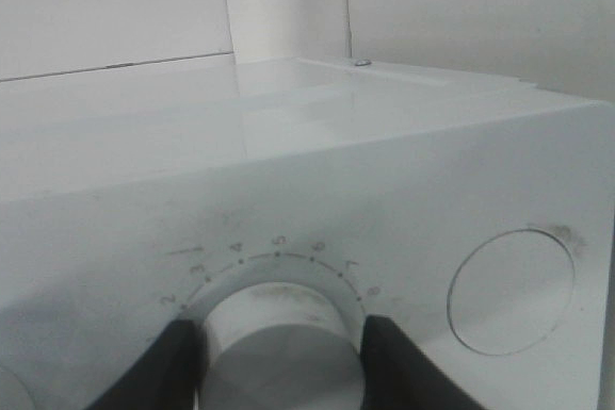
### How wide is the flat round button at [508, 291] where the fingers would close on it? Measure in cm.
3.6

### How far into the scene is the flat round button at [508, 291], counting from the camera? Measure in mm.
136

